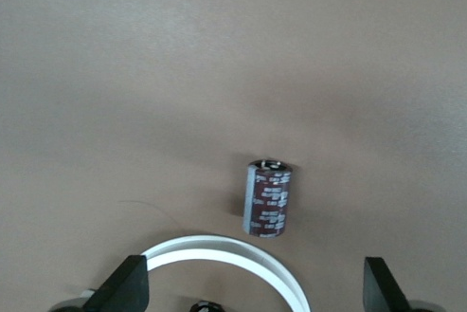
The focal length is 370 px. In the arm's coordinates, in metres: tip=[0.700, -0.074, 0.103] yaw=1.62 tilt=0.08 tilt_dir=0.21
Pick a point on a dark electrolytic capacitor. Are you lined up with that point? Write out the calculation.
Dark electrolytic capacitor: at (268, 180)
Going straight down, the gripper lands at: (261, 212)
Error right in the picture ≈ 0.005 m
Error up in the picture ≈ 0.022 m
Picture right, in the arm's axes = (cos(yaw), sin(yaw)) = (cos(1.62), sin(1.62)) = (-0.049, 0.999)
Picture up, in the arm's axes = (-sin(yaw), cos(yaw)) = (-0.999, -0.049)
Move = error right × picture right + error up × picture up = 0.005 × (-0.049, 0.999) + 0.022 × (-0.999, -0.049) = (-0.022, 0.004) m
New position = tip + move = (0.700, -0.074) + (-0.022, 0.004) = (0.678, -0.070) m
Distance to move = √((-0.022)² + 0.004²) = 0.022 m
Lined up (within 0.02 m)? 0.022 ≥ 0.02, so no
